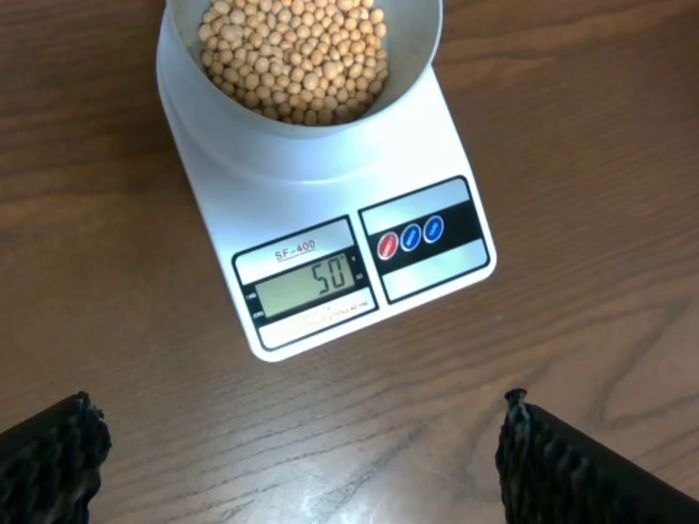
farther from camera: pixel (606, 443) or pixel (345, 476)? Tell me briefly. pixel (606, 443)
how far pixel (102, 25) from pixel (476, 399)
Answer in centimetres. Tell me briefly. Roughly 30.9 cm.
For this image, determine the depth of pixel (546, 150). Answer in centimetres. Tell me briefly. Looks like 31.9 cm.
